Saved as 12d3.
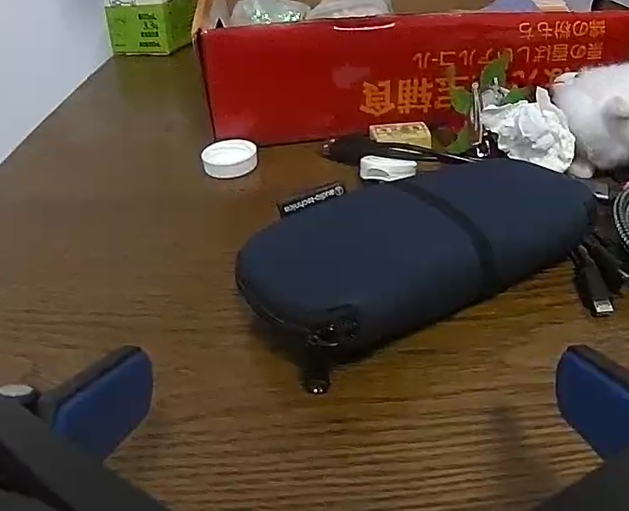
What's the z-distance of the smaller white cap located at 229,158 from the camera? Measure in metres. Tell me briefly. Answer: It's roughly 0.33 meters from the lens.
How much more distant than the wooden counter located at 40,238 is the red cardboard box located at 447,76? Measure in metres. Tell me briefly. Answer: Depth difference is 0.05 meters.
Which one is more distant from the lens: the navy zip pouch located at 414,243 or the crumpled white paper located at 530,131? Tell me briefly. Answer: It's the crumpled white paper.
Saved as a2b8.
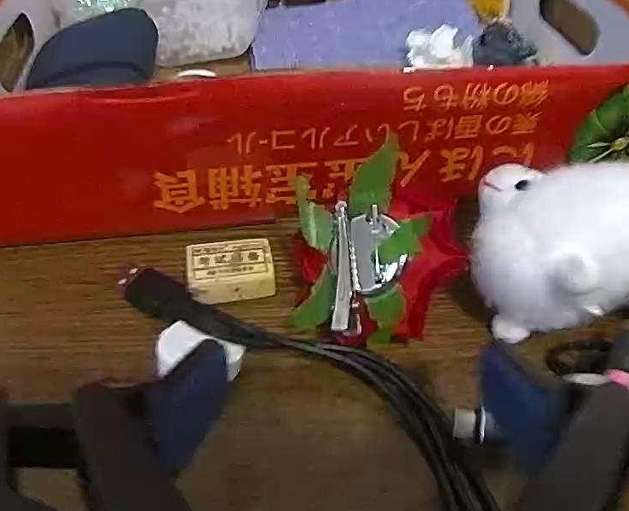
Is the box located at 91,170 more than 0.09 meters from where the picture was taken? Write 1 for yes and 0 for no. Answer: 1
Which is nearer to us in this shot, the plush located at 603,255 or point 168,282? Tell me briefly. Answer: The plush located at 603,255 sits closer.
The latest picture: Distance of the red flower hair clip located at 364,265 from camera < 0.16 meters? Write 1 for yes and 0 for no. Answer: 0
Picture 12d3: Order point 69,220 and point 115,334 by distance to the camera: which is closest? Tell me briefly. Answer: Point 115,334 is closer.
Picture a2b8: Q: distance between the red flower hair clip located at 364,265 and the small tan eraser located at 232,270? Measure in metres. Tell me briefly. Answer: Close to 0.05 meters.
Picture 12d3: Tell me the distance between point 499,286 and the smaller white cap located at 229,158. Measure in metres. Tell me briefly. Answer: Roughly 0.17 meters.
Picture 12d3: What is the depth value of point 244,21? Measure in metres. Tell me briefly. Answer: It's about 0.47 meters away.
